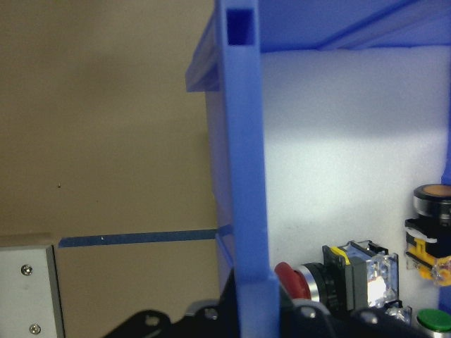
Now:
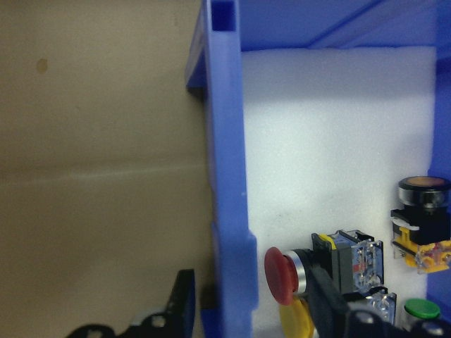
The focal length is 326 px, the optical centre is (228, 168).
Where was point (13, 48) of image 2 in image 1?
out of view
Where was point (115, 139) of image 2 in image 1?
out of view
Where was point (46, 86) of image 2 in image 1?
out of view
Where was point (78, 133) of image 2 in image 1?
out of view
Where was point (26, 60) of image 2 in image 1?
out of view
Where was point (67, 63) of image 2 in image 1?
out of view
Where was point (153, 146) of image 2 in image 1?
out of view
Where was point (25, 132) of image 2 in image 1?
out of view
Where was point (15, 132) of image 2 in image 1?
out of view
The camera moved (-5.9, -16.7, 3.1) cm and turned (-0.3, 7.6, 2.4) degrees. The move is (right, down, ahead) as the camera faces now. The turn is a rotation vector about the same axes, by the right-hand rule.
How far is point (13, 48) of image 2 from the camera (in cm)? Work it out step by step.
In image 1: out of view, so can't triangulate
Depth ~ 21.6 cm
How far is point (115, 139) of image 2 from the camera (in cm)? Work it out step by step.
In image 1: out of view, so can't triangulate
Depth ~ 23.4 cm
